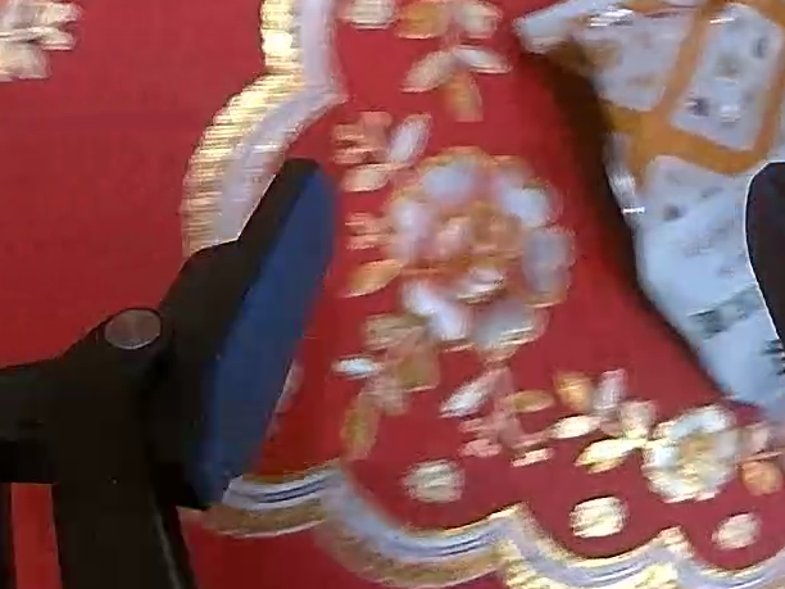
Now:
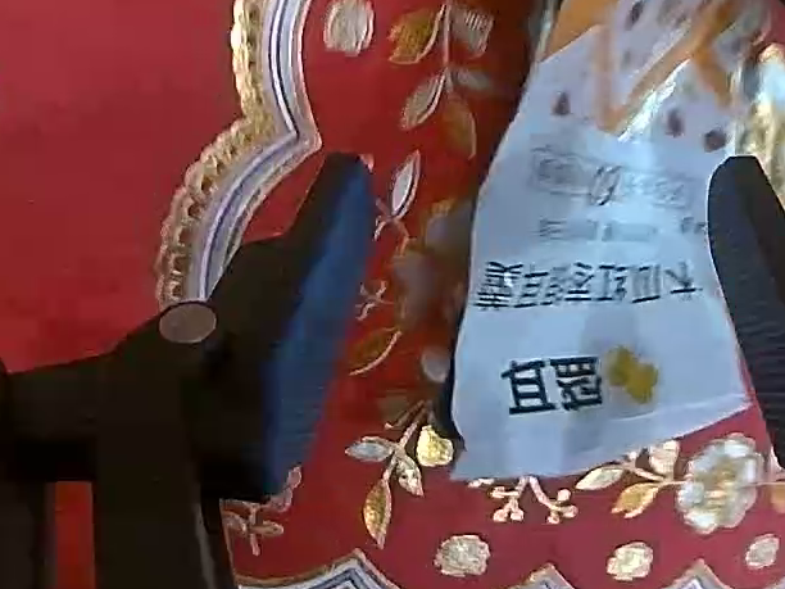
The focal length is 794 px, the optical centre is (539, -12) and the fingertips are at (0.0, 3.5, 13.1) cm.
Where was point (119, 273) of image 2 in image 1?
[161, 191]
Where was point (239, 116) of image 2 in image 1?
[271, 71]
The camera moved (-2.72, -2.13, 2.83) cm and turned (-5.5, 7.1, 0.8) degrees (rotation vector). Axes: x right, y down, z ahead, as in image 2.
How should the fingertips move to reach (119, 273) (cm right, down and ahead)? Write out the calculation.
Match in image 1: (161, 191)
Lens distortion: too large to triangulate
Estimated depth ≈ 12.8 cm
Right of the camera ≈ -7.9 cm
Down from the camera ≈ 5.4 cm
From the fingertips = (right, down, depth) - fingertips = (-7.9, 5.4, 12.8) - (0.0, 3.5, 13.1) = (-7.9, 1.9, -0.3) cm
Between the fingers? no
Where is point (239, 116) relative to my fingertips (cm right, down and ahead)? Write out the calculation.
Match in image 1: (271, 71)
Lens distortion: large, but it mostly cancels out here
Corrected for the turn = (271, 71) rotated by (5.5, -7.1, -0.8) degrees = (159, 1)
Parallax in y = 1 - 116 = -115 px
Pixels from centre = 1 - (-12) = 13 px
Depth = (focal length * move down - pixels from centre * move ahead) / parallax = (794 * (-2.13) - 13 * 2.83) / (-115) = (-1691.22 - 36.79) / (-115) = -1728.01 / (-115) = 15.0 cm
Right of the camera ≈ -6.0 cm
Down from the camera ≈ 2.6 cm
From the fingertips = (right, down, depth) - fingertips = (-6.0, 2.6, 15.0) - (0.0, 3.5, 13.1) = (-6.0, -0.9, 1.9) cm
Between the fingers? no
